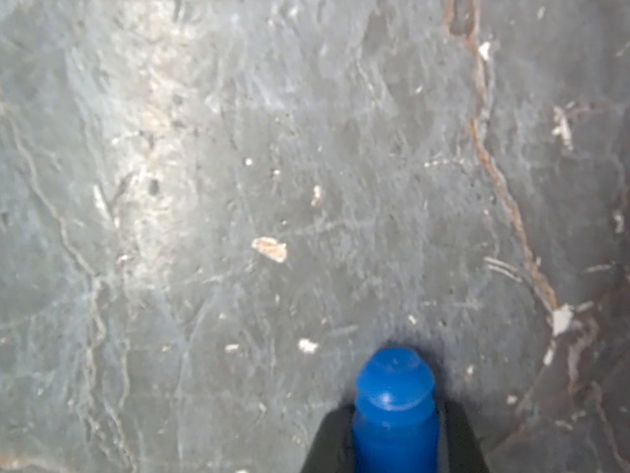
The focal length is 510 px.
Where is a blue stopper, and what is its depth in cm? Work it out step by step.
Location: (397, 423)
Edges: (353, 429), (438, 429)
Apparent span = 438 - 353 = 85 px
True span ≈ 1.5 cm
Depth = focal length × true span / apparent span = 510 × 1.5 / 85 = 9.0 cm
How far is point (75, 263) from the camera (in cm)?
9.4
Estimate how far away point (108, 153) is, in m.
0.09
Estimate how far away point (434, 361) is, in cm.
9.5
